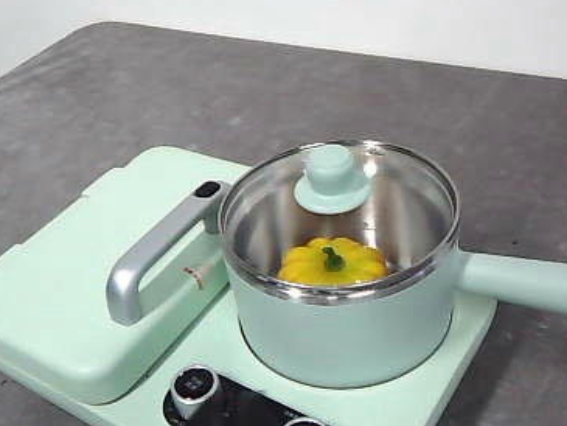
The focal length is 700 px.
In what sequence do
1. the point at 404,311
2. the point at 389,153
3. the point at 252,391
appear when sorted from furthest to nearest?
the point at 389,153 → the point at 252,391 → the point at 404,311

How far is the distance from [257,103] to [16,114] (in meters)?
0.345

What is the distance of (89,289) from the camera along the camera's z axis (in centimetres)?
52.2

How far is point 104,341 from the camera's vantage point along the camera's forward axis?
478 mm

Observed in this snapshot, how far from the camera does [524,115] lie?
30.97 inches

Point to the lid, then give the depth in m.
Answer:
(336, 184), 0.441 m

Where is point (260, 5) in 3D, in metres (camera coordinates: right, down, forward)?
(-0.034, -0.290, 1.001)

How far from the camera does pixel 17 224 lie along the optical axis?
753mm

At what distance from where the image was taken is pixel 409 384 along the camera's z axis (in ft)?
1.511

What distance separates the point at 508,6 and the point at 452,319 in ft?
1.533

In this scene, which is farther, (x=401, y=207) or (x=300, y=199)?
(x=401, y=207)

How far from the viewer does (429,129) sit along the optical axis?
790 mm

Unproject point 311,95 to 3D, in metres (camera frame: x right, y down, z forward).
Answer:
(0.034, -0.146, 0.887)

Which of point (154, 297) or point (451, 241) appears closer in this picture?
point (451, 241)

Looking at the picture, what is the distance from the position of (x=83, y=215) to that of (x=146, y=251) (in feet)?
0.454

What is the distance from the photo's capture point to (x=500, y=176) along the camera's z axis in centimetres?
70.7

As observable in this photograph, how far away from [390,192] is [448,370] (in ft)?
0.413

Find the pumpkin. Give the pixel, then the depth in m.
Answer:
[333,261], 0.477 m

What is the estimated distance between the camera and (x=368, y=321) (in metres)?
0.423
